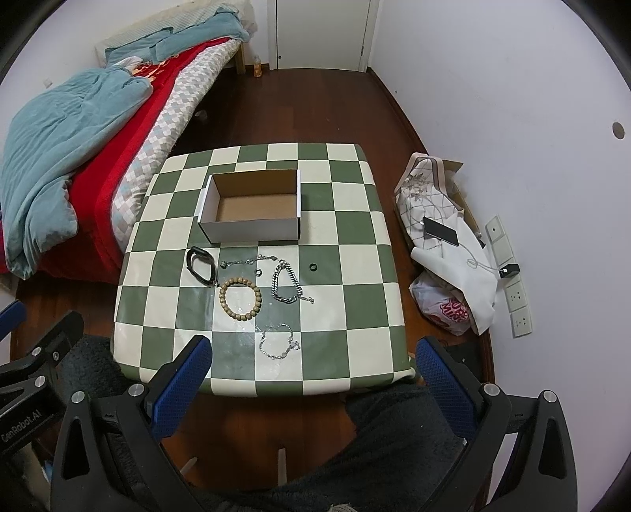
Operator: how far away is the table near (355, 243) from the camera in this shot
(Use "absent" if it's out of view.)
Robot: 47.1 cm
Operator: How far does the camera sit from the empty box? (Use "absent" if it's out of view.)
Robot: 49.0 cm
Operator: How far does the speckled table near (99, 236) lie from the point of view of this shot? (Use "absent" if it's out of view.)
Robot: absent
